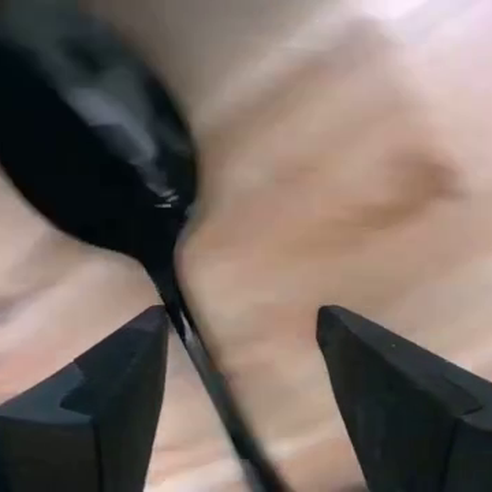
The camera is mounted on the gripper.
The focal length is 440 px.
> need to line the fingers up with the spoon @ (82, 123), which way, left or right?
Left.
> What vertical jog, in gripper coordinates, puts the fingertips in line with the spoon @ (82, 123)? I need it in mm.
48 millimeters up.
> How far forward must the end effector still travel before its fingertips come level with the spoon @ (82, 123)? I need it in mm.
Approx. 7 millimeters.
